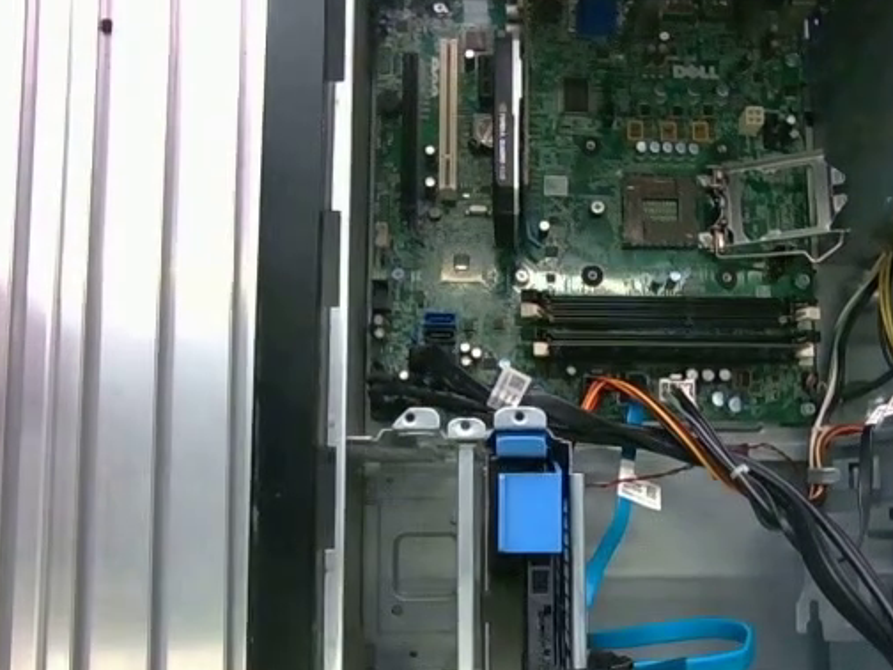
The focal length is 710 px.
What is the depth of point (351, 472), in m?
0.35
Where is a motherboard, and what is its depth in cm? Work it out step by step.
Pixel: (608, 197)
Opposite edges: (373, 204), (836, 214)
Size in pixels = √((836 - 373)² + (214 - 204)²) = 463 px
Real size ≈ 24.8 cm
Depth = focal length × real size / size in pixels = 710 × 24.8 / 463 = 38.0 cm
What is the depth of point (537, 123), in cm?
39.2
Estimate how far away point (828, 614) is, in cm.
33.6
